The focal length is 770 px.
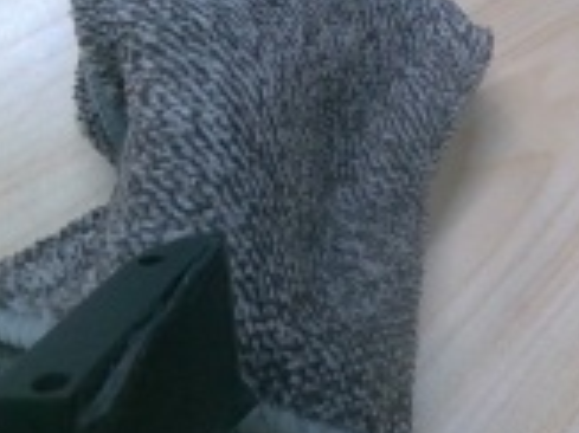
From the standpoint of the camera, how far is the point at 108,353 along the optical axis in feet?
0.24

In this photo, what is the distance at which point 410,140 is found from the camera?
169 mm

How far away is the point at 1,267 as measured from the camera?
149 mm

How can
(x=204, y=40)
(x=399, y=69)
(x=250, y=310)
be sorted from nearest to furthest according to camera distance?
(x=250, y=310) < (x=204, y=40) < (x=399, y=69)

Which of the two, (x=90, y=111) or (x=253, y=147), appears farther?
(x=90, y=111)

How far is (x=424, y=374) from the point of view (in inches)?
6.50

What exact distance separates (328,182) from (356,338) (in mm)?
45

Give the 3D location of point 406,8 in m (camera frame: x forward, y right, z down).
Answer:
(0.187, 0.029, -0.051)

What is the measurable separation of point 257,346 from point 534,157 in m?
0.12

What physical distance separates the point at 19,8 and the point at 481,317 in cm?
16.1

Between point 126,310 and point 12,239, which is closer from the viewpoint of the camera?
point 126,310

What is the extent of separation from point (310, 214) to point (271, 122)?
0.065 ft

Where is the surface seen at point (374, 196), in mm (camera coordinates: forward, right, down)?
(167, 19, -4)

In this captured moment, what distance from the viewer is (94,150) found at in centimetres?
20.7

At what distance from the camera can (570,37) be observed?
9.29 inches

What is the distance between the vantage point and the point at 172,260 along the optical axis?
0.09 m

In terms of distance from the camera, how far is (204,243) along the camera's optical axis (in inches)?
3.66
